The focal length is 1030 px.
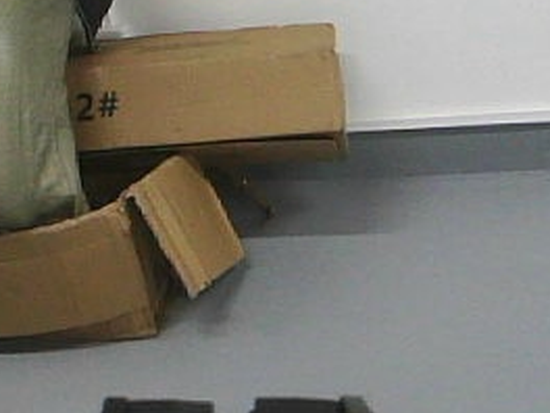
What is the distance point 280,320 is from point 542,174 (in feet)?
2.27

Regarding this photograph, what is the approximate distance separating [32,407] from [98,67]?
2.027ft

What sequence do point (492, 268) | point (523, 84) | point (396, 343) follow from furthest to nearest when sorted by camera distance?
point (523, 84) > point (492, 268) > point (396, 343)

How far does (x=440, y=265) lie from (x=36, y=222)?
0.71m

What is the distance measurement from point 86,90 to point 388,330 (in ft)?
2.22

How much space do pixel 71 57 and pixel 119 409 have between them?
1.83 m

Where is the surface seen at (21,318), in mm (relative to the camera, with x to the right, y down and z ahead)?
(-412, 182, 1669)

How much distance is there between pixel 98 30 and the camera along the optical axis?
203.8cm

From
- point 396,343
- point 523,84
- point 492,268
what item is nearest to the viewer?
point 396,343

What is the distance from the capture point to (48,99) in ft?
5.33

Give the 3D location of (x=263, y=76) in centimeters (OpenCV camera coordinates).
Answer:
(-2.0, -22.7, 179.6)

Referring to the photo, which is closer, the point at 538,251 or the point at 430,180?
the point at 538,251

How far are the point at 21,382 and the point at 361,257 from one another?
64.5 centimetres

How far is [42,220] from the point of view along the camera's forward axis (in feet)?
5.23

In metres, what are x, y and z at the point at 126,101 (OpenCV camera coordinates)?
(-0.263, -0.187, 1.819)

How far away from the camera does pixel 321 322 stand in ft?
5.68

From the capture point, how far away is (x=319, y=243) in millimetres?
1959

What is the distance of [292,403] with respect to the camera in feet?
0.45

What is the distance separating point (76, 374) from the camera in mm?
1666

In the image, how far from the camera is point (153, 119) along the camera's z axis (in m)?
1.81

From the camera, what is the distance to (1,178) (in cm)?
154.1
